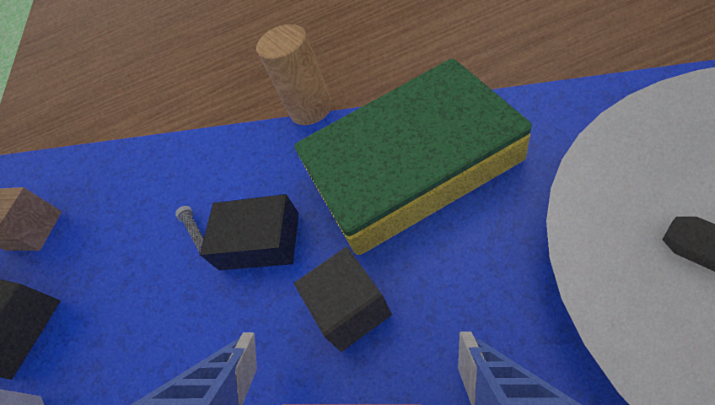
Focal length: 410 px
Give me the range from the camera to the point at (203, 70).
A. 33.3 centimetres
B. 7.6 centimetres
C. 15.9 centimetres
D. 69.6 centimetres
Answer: A. 33.3 centimetres
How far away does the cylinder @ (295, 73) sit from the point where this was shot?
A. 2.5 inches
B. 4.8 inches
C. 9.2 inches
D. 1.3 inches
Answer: C. 9.2 inches
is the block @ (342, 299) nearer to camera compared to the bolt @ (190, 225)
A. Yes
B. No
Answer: A. Yes
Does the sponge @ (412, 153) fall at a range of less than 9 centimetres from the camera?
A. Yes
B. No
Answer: B. No
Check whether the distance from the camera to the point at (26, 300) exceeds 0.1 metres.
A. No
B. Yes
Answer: B. Yes
